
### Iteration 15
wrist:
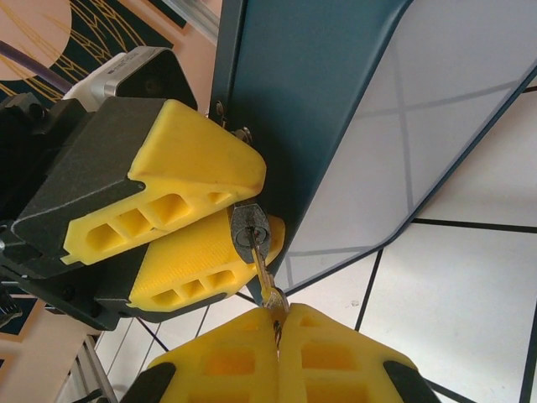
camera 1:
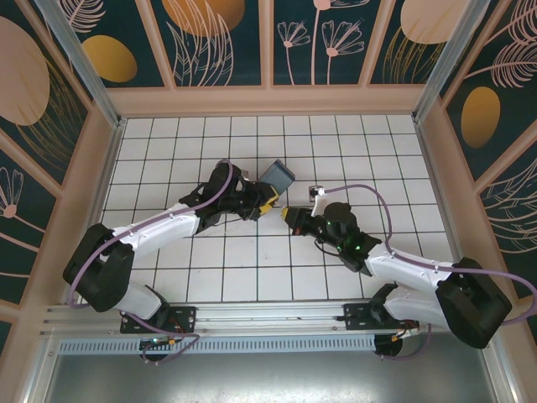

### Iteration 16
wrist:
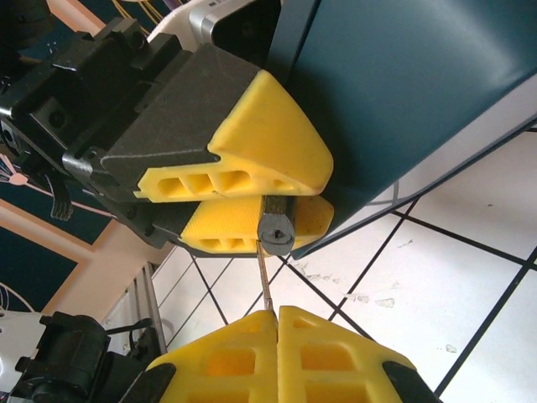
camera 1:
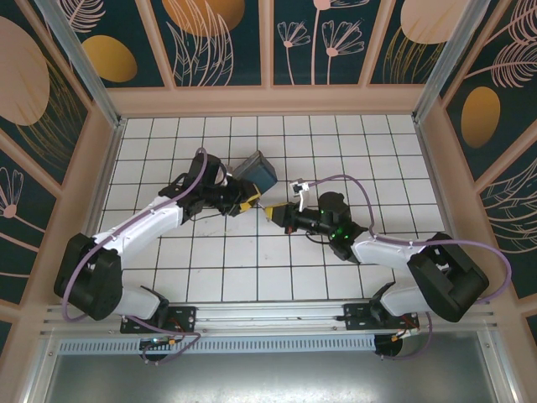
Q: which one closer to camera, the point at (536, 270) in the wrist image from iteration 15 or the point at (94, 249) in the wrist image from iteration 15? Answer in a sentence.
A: Checking the point at (536, 270) in the wrist image from iteration 15 against the point at (94, 249) in the wrist image from iteration 15, the one with less depth is the point at (94, 249) in the wrist image from iteration 15.
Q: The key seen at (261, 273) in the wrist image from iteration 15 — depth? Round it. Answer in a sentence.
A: The distance between the camera and the key seen at (261, 273) in the wrist image from iteration 15 comes out to 10 cm.
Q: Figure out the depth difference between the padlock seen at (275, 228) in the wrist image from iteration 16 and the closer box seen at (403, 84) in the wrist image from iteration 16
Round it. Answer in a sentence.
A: Relative to the camera, the padlock seen at (275, 228) in the wrist image from iteration 16 is deeper than the box seen at (403, 84) in the wrist image from iteration 16 by 3 cm.
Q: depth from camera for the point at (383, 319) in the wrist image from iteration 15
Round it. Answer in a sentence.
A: The estimated depth of the point at (383, 319) in the wrist image from iteration 15 from the camera is 23 cm.
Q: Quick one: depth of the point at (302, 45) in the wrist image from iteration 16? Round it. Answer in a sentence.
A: The point at (302, 45) in the wrist image from iteration 16 lies at roughly 11 cm from the camera.
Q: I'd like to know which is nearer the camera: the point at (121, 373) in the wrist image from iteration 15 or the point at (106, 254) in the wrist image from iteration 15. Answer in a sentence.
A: When the point at (121, 373) in the wrist image from iteration 15 and the point at (106, 254) in the wrist image from iteration 15 are compared by distance to the camera, the closer is the point at (106, 254) in the wrist image from iteration 15.
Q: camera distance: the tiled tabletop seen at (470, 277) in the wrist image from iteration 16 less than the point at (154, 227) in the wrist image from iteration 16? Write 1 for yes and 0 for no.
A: 0
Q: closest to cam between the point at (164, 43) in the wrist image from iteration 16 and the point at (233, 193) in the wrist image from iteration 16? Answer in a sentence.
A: Comparing the point at (164, 43) in the wrist image from iteration 16 and the point at (233, 193) in the wrist image from iteration 16, the smaller distance from the camera belongs to the point at (233, 193) in the wrist image from iteration 16.
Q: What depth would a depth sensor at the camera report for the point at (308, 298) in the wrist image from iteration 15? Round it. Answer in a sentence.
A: The camera is separated from the point at (308, 298) in the wrist image from iteration 15 by 28 cm.
